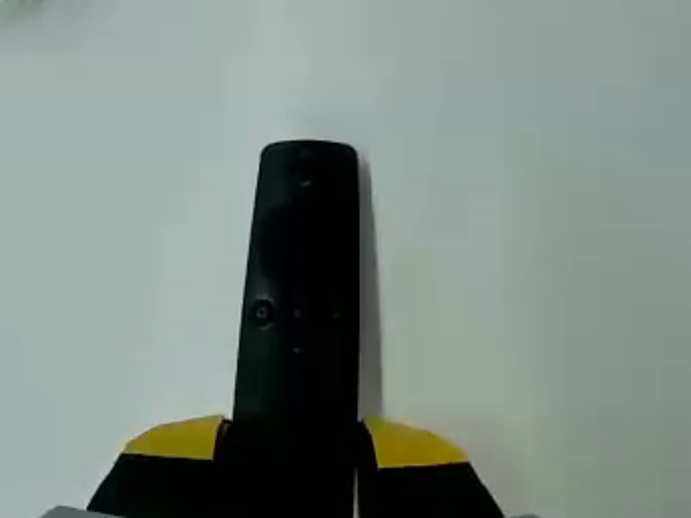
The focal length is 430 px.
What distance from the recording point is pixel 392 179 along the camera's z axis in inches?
6.70

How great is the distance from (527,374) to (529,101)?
11.5 centimetres

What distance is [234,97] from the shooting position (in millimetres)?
200

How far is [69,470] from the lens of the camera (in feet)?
0.507

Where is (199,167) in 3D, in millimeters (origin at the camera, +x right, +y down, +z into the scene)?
(-69, -43, 190)

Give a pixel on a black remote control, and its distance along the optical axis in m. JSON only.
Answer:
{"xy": [296, 346], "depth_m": 0.125}

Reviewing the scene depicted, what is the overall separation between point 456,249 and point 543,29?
0.425 ft

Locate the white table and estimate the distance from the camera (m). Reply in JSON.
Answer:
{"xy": [537, 195], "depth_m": 0.156}

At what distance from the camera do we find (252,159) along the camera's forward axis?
186 mm

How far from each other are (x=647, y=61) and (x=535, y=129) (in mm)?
89

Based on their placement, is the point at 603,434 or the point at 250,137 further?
the point at 250,137

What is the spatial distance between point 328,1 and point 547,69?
0.421 ft

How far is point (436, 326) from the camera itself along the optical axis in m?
0.150

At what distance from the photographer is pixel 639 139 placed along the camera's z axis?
15.3 cm

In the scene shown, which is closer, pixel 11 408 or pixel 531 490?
pixel 531 490

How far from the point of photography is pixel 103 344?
17.2 cm

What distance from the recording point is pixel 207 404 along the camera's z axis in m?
0.156

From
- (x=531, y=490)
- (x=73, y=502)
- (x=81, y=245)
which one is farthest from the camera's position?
(x=81, y=245)

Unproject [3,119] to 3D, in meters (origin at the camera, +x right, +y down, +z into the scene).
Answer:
(-0.280, -0.107, 0.250)
